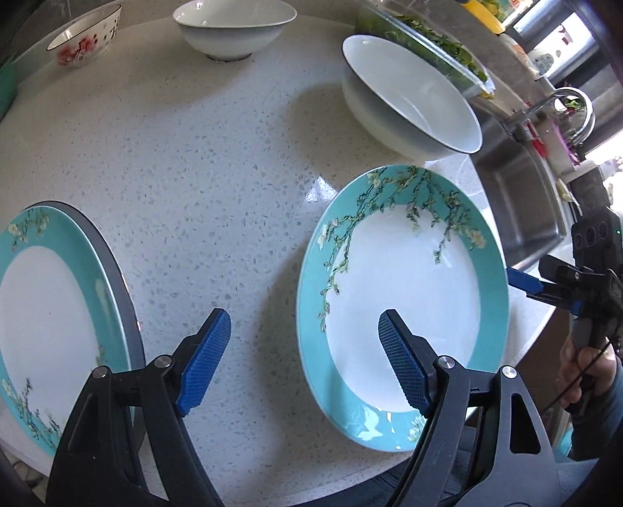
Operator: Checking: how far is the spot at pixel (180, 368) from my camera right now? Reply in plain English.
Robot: The camera's distance to the spot at pixel (180, 368) comes out to 6.6 cm.
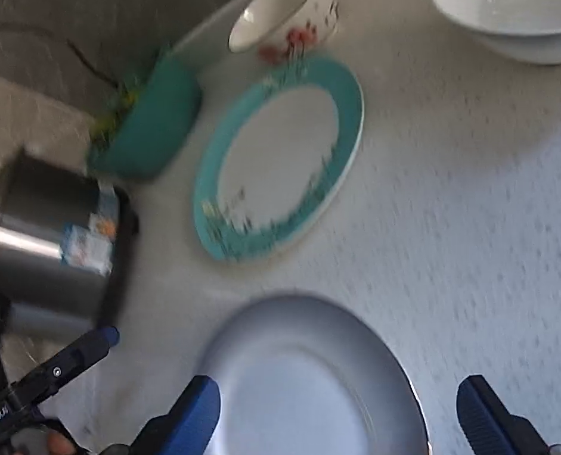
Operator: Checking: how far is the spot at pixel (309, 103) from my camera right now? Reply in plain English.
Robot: The camera's distance to the spot at pixel (309, 103) comes out to 29.8 cm.
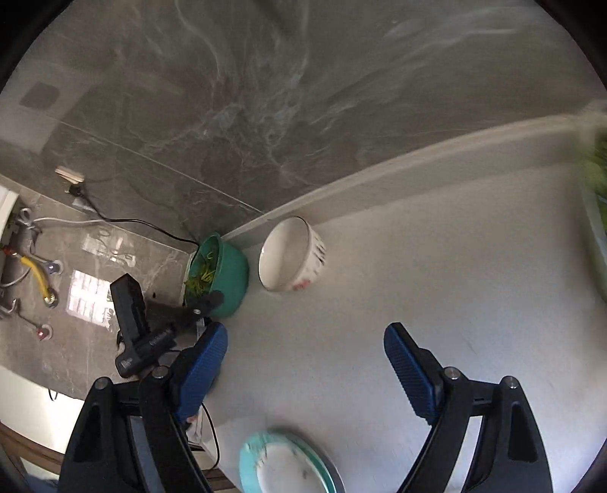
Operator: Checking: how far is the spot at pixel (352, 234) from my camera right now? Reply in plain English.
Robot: The camera's distance to the spot at pixel (352, 234) comes out to 32.2 cm.
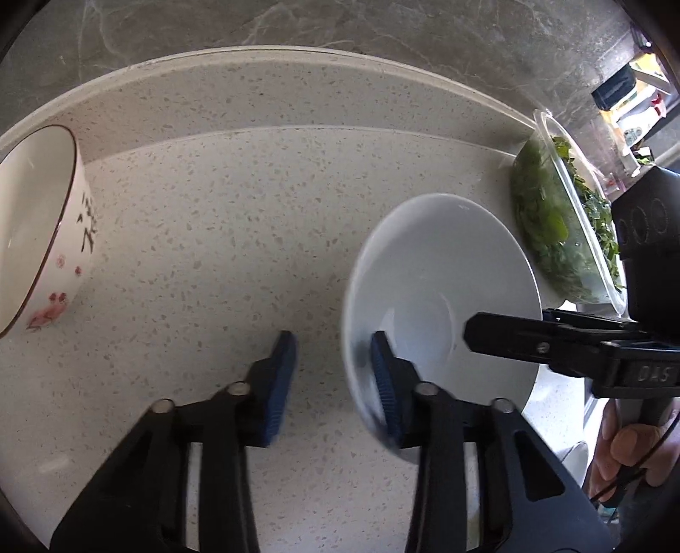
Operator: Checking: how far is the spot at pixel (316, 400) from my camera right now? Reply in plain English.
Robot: The camera's distance to the spot at pixel (316, 400) comes out to 13.9 cm.
